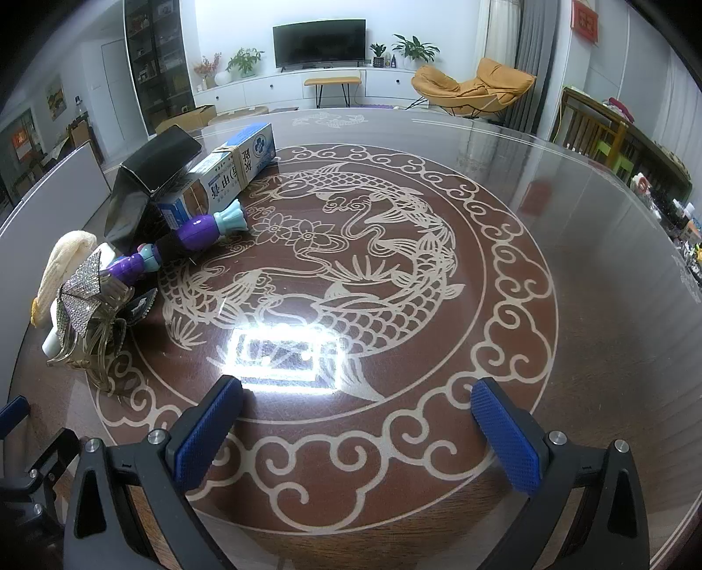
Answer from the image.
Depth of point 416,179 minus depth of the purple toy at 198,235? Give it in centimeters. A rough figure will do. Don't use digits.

six centimetres

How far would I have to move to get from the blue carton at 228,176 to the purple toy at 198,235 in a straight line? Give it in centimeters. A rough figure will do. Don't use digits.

seven centimetres

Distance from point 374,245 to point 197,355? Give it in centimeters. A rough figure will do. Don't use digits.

twelve centimetres

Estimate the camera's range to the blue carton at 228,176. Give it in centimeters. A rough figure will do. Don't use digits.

eighteen centimetres

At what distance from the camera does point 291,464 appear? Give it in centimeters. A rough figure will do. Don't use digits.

nine centimetres

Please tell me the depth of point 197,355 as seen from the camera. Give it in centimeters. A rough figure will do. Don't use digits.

twelve centimetres

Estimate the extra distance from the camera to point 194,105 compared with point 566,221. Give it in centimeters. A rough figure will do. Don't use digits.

one hundred seventy-eight centimetres

